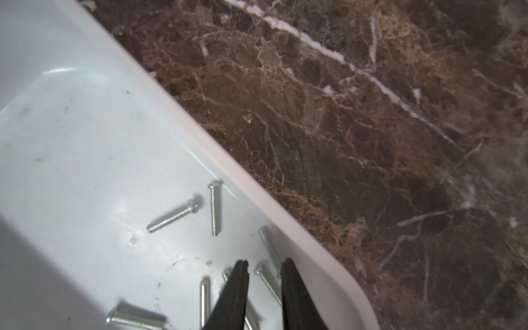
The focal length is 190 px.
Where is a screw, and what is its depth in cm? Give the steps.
Position in the image: (187, 209)
Opposite edges: (146, 229), (197, 203)
Span in pixels = sqrt((197 - 146)**2 + (229 - 203)**2) = 57 px
Physical span ~ 3.5 cm
Depth = focal length * physical span / span in pixels = 190 * 3.5 / 57 = 11.7 cm
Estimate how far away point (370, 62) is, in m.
0.14
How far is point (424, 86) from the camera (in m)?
0.14
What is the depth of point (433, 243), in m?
0.14
